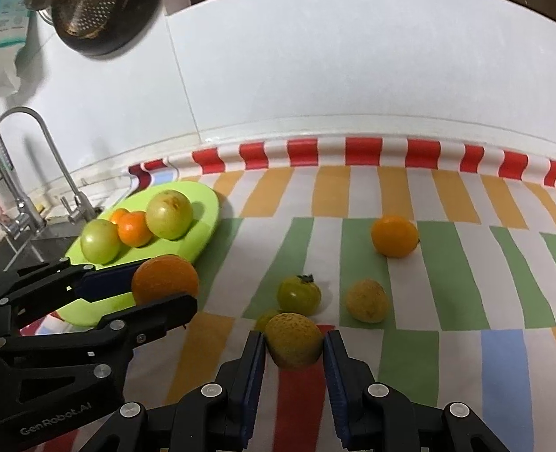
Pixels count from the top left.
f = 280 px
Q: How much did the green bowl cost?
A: I can't tell the bowl's price from the photo.
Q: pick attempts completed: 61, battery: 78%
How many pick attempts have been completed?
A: 61 pick attempts have been completed.
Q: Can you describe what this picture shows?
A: A black gripper is holding a round orange fruit above a striped tablecloth with more fruit on it, near a green bowl of fruit and a sink faucet.
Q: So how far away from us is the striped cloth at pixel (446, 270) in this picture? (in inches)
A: About 7.2 in.
